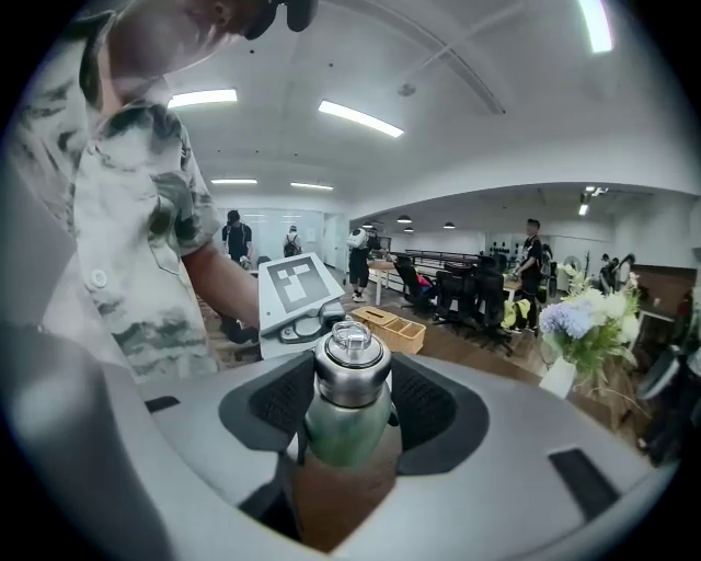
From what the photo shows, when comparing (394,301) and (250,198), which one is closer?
(394,301)

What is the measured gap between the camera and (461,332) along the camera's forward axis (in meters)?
2.022

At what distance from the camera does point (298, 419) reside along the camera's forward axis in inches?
2.89

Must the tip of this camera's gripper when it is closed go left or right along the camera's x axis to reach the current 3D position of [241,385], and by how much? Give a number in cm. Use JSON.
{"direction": "left", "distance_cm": 3.6}

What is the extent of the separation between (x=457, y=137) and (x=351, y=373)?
3764mm

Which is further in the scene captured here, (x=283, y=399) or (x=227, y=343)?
(x=227, y=343)

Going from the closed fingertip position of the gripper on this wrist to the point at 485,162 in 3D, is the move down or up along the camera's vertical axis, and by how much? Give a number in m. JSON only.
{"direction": "up", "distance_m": 1.868}

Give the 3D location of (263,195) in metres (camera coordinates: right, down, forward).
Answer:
(-2.842, -2.516, 4.506)

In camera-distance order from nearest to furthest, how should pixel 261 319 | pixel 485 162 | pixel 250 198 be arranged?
pixel 261 319, pixel 485 162, pixel 250 198

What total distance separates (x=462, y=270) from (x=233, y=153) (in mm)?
5220

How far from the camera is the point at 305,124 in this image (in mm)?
2430

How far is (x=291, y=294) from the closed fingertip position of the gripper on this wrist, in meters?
0.079

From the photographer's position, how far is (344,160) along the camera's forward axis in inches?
151.76

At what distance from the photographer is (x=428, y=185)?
9.798 feet

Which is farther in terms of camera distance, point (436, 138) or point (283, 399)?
point (436, 138)

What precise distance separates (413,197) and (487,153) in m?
1.765

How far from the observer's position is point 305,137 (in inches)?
111.99

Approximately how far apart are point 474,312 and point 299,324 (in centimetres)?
225.0

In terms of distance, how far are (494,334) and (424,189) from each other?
297.1 cm

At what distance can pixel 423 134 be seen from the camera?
2538mm

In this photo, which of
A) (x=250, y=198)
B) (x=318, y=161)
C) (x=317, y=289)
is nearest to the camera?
(x=317, y=289)

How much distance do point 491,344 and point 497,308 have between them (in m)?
0.605

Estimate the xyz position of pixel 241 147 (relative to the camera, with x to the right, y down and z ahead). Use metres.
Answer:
(-2.587, -2.953, 2.784)

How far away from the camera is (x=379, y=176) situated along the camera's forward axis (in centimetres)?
415.7

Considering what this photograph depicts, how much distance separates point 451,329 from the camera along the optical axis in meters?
2.153

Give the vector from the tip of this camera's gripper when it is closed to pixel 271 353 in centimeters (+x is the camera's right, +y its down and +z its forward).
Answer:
(-7.3, 2.1, 3.4)

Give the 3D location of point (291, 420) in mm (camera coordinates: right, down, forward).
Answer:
(-33, 76, 68)
